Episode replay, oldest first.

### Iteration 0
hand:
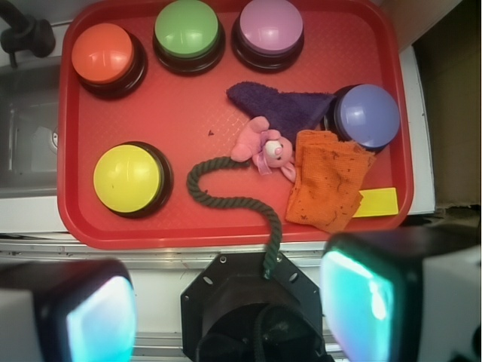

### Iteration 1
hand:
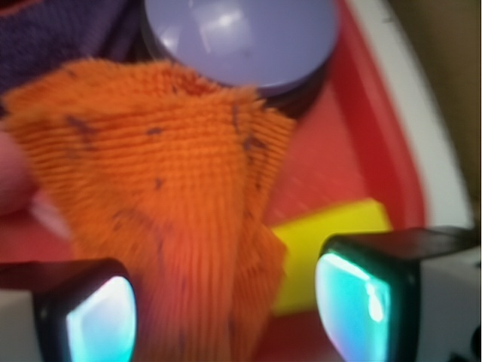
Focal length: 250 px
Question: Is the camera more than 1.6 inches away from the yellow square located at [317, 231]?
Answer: yep

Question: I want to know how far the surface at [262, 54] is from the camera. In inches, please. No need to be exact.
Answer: Somewhere near 4 inches.

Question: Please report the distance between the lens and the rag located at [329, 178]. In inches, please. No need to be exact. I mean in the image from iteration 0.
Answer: The depth is 10 inches.

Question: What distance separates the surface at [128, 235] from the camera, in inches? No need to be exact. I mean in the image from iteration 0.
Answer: 12 inches from the camera.

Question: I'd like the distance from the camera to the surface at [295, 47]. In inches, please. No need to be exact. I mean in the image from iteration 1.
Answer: That's 4 inches.

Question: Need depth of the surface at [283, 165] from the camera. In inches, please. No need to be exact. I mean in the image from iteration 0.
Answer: The depth is 11 inches.

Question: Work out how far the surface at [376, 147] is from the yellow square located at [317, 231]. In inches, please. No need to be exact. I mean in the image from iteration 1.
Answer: Close to 2 inches.

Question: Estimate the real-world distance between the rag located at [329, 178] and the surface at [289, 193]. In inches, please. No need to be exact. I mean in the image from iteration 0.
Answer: My estimate is 2 inches.

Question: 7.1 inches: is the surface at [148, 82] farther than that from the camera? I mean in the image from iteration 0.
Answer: yep

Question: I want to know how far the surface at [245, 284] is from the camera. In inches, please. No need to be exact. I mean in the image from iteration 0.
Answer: Roughly 10 inches.

